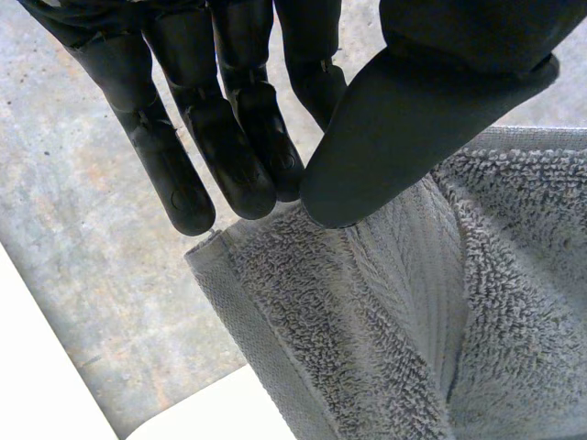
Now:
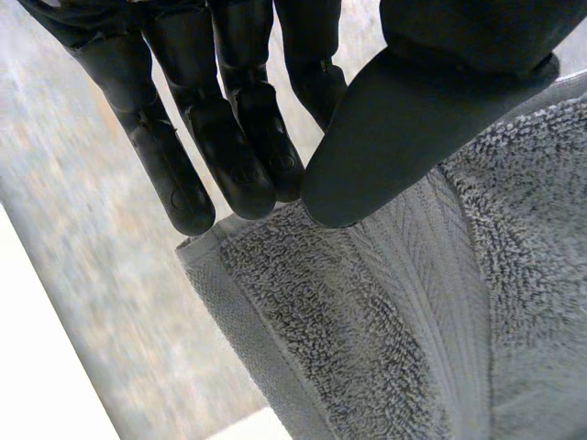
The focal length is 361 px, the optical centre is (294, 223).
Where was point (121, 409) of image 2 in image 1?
[94, 367]
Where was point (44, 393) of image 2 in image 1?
[8, 351]
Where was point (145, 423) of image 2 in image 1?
[120, 381]
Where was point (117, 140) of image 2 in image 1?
[77, 79]
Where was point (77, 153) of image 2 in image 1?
[32, 92]
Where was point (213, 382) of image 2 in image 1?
[190, 339]
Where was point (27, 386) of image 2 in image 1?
out of view
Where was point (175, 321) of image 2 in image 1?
[148, 275]
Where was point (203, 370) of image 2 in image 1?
[179, 326]
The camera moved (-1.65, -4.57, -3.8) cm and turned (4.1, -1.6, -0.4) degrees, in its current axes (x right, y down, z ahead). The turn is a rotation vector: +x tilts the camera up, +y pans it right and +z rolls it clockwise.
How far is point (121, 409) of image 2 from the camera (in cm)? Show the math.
Match in image 1: (94, 367)
Lens distortion: small
With the camera's turn undone = (94, 367) rotated by (-4.1, 1.6, 0.4) degrees = (100, 394)
Disparity in x = 100 - 121 = -21 px
Pixels from centre = 100 - 294 = -194 px
Depth = (focal length · move right - pixels from centre · move ahead) / disparity = (361 · (-1.65) - (-194) · (-3.8)) / (-21) = (-595.65 - 737.2) / (-21) = -1332.85 / (-21) = 63.5 cm
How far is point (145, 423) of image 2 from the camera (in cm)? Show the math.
Match in image 1: (120, 381)
Lens distortion: small
With the camera's turn undone = (120, 381) rotated by (-4.1, 1.6, 0.4) degrees = (125, 409)
Disparity in x = 125 - 145 = -20 px
Pixels from centre = 125 - 294 = -169 px
Depth = (focal length · move right - pixels from centre · move ahead) / disparity = (361 · (-1.65) - (-169) · (-3.8)) / (-20) = (-595.65 - 642.2) / (-20) = -1237.85 / (-20) = 61.9 cm
